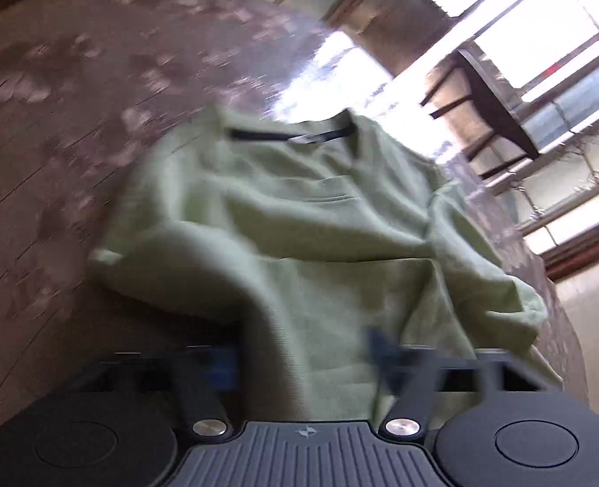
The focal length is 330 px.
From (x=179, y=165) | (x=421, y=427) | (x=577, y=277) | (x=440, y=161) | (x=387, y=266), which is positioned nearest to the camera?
(x=421, y=427)

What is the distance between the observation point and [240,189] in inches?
7.34

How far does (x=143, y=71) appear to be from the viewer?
201 millimetres

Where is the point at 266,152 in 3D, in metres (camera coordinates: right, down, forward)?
(-0.023, -0.063, 0.222)

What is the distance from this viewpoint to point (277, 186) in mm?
211

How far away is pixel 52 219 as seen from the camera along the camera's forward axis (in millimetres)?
128

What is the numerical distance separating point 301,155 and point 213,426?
0.687 ft

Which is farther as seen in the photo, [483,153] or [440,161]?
[483,153]

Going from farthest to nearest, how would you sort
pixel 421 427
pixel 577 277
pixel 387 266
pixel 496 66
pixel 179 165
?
pixel 496 66 > pixel 577 277 > pixel 387 266 > pixel 179 165 > pixel 421 427

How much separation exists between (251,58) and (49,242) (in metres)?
0.25

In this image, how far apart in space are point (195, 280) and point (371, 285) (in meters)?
0.12

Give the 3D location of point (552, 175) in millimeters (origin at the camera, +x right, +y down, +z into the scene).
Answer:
(1851, -524, 1866)

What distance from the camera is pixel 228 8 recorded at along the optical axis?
1.030 feet

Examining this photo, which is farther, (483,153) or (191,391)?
(483,153)

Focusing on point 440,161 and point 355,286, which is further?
point 440,161

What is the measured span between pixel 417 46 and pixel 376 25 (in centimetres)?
49.1

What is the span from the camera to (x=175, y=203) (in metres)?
0.16

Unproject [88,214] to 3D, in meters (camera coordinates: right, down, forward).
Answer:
(-0.106, -0.016, 0.141)

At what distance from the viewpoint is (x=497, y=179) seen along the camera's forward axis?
2.12 m

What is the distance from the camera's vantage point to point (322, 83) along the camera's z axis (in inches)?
13.08

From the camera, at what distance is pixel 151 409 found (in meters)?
0.06

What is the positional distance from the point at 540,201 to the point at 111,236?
107.61 inches

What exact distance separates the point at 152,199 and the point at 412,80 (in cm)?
334.5
